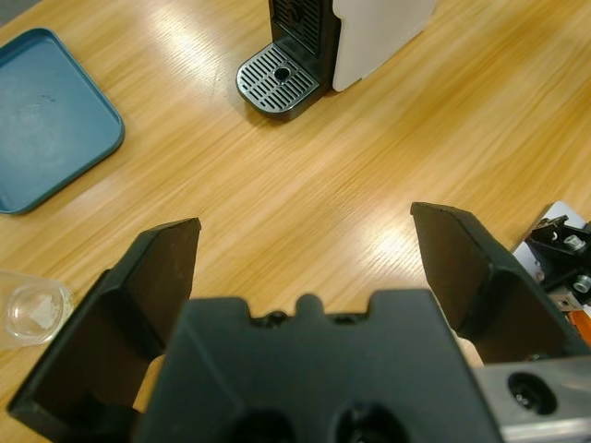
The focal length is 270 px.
So how far away from us is the cup near 33,308 in this picture?
(A) 0.272 metres
(B) 0.193 metres
A
which is nearer, point 157,209 or point 166,285
(A) point 166,285
(B) point 157,209
A
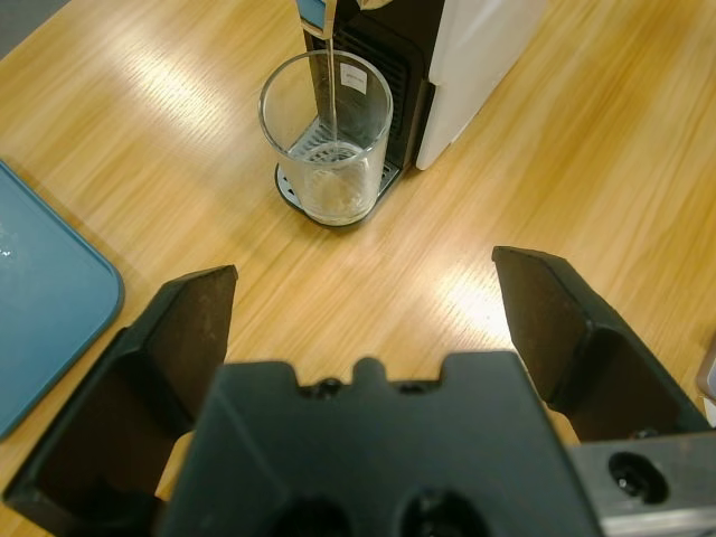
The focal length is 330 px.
So how far away from us is the small white label near 350,77 in this picture?
(A) 0.033 metres
(B) 0.060 metres
(C) 0.107 metres
(D) 0.192 metres
D
which is nearer, point 264,34 or point 309,65
(A) point 309,65
(B) point 264,34
A
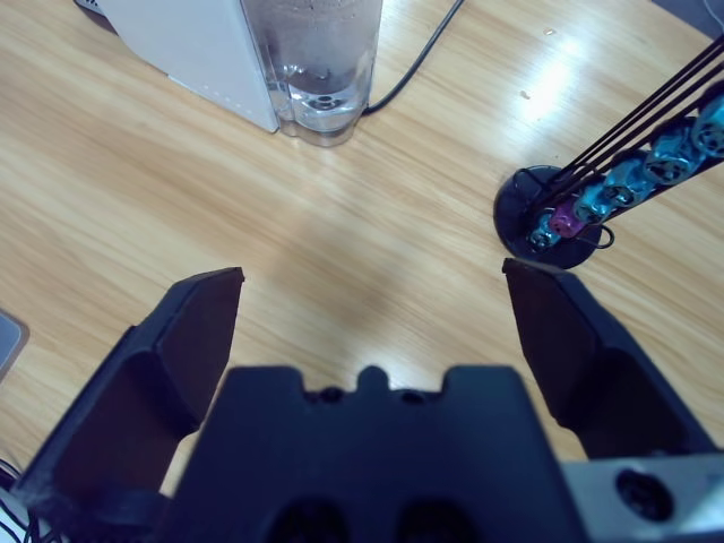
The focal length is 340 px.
So how far away from us is the tank near 311,68 in this picture?
(A) 0.084 metres
(B) 0.143 metres
(C) 0.413 metres
(D) 0.243 metres
D
